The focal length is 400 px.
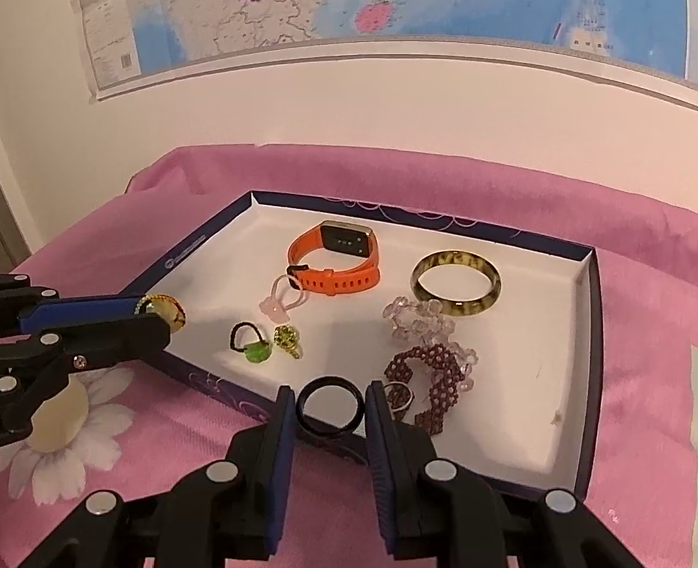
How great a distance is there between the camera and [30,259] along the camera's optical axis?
0.381m

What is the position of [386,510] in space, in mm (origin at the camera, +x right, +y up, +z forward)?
(8, -46, 72)

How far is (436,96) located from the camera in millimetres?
327

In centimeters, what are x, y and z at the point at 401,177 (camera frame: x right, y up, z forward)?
(5.0, 10.0, 36.5)

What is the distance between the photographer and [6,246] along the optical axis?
0.948 meters

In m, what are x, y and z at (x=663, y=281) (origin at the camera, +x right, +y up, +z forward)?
(0.240, 0.005, 0.233)

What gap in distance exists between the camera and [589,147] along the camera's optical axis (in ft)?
0.934

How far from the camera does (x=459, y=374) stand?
195 millimetres

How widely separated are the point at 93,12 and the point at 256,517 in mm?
699

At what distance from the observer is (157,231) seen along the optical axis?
388mm

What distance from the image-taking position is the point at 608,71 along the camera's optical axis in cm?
23.8

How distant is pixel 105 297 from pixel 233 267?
0.548 ft

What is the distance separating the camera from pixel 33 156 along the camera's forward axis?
771mm

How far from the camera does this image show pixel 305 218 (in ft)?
1.127

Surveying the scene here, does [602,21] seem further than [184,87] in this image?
No

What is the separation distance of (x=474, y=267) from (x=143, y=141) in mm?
533

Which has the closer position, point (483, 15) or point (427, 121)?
point (483, 15)

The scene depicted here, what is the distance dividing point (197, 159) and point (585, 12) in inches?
18.36

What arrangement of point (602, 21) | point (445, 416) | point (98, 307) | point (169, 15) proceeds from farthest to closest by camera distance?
point (169, 15) → point (602, 21) → point (445, 416) → point (98, 307)

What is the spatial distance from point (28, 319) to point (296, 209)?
0.828 feet

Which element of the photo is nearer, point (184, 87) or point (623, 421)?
point (623, 421)

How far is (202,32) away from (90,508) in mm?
488

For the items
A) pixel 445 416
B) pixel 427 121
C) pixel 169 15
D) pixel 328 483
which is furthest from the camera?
pixel 169 15
